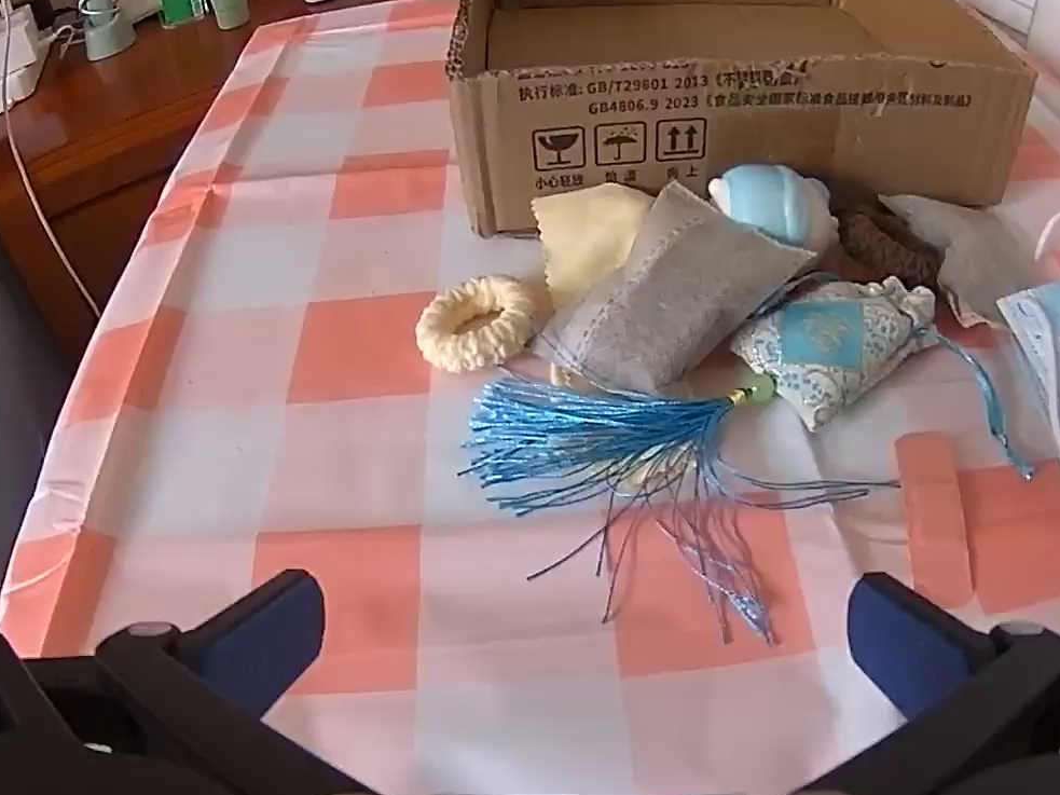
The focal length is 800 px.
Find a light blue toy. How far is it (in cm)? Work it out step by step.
Position in the image: (773, 203)
Endpoints: (720, 176), (837, 228)
Size in pixels = √((837 - 720)² + (228 - 176)²) = 128 px
Physical size ≈ 5.0 cm
Depth = focal length · physical size / size in pixels = 800 · 5.0 / 128 = 31.2 cm
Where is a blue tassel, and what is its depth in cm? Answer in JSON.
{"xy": [596, 435], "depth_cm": 26.0}
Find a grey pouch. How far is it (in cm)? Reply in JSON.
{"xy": [671, 298], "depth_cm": 26.7}
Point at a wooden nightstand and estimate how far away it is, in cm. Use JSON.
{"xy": [112, 95], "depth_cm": 60.9}
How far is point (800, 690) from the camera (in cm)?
20.3
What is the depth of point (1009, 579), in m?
0.219
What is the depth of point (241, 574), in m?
0.233
